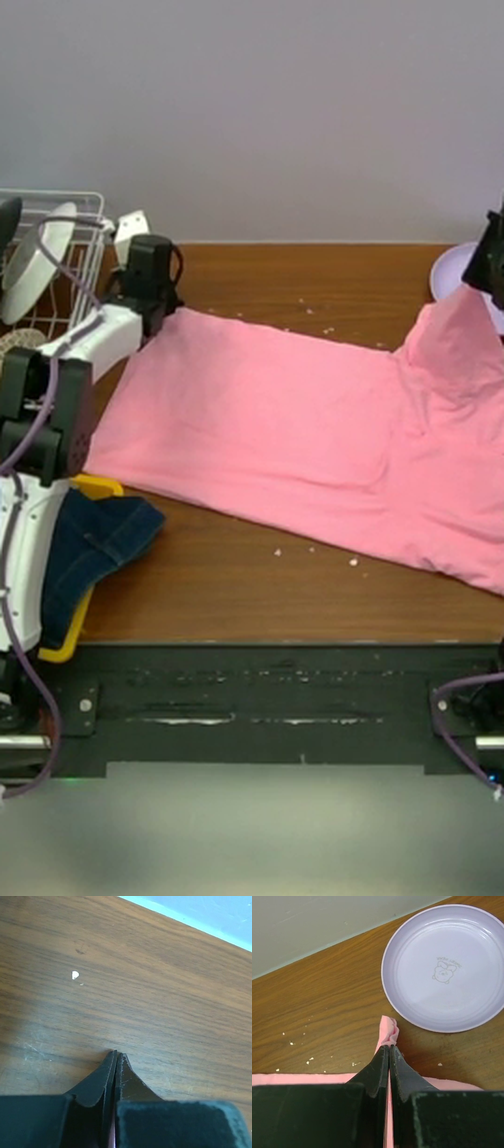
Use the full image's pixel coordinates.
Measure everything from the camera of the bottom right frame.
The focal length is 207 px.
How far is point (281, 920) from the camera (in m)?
0.300
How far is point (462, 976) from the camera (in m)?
0.322
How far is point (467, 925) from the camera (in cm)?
32.3
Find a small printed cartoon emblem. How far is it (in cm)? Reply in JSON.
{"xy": [445, 970], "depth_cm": 32.9}
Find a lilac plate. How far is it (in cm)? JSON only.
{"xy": [412, 959], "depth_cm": 34.1}
